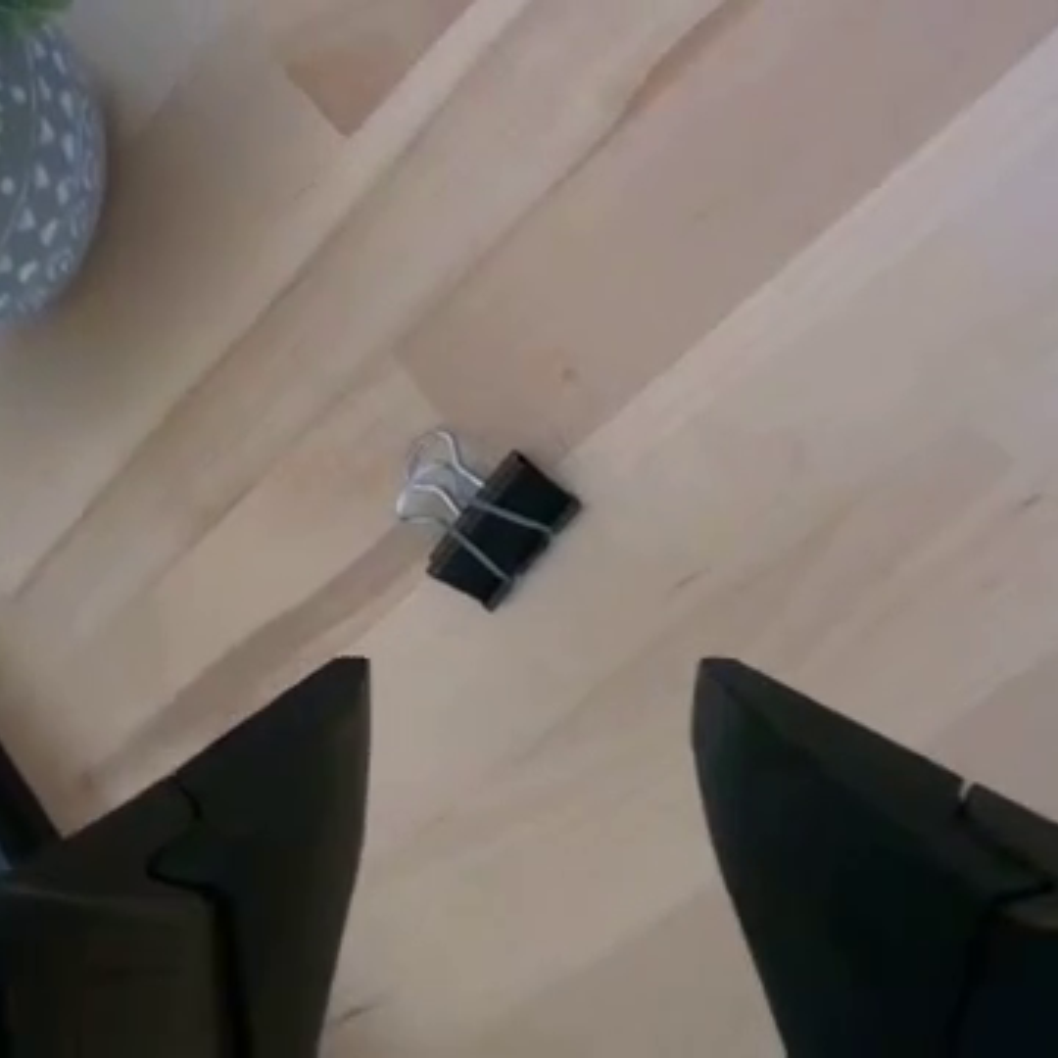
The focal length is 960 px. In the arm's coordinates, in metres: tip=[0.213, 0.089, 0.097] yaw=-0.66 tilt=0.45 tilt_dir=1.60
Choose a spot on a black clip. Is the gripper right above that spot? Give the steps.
Black clip: pixel (483, 527)
Going straight down, the gripper lands at: (610, 621)
Offset right in the picture: about -0.027 m
Offset up in the picture: about 0.021 m
Picture right, in the arm's axes = (cos(yaw), sin(yaw)) = (cos(-0.66), sin(-0.66)) = (0.790, -0.613)
Picture up, in the arm's axes = (-sin(yaw), cos(yaw)) = (0.613, 0.790)
Move = offset right * picture right + offset up * picture up = -0.027 * (0.790, -0.613) + 0.021 * (0.613, 0.790) = (-0.008, 0.033) m
New position = tip + move = (0.213, 0.089) + (-0.008, 0.033) = (0.205, 0.122) m
Length of the move = sqrt((-0.008)^2 + 0.033^2) = 0.034 m
Lined up (within 0.02 m)? 0.034 >= 0.02, so no
